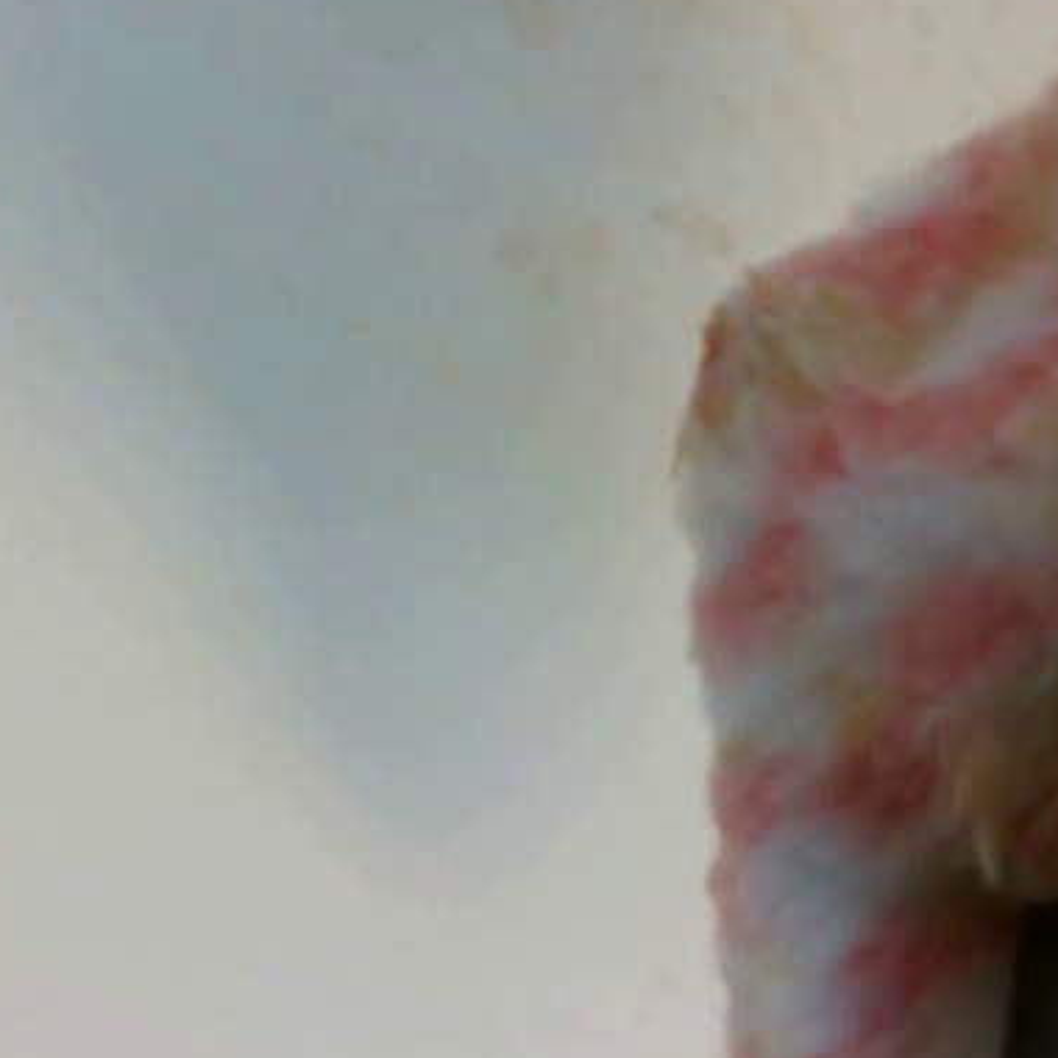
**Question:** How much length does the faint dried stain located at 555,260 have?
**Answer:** 1.2 cm

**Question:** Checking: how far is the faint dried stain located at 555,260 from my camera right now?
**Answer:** 19.6 cm

